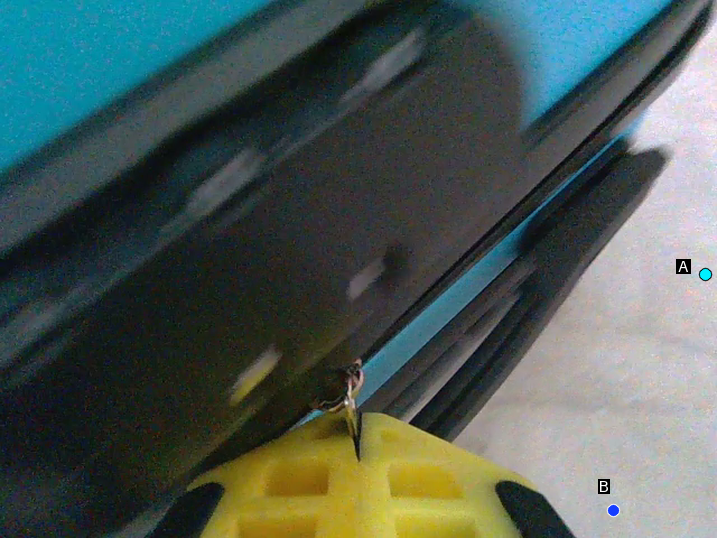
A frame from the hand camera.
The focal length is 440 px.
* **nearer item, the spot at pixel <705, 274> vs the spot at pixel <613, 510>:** the spot at pixel <613, 510>
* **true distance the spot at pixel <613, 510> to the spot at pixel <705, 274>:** 10 centimeters
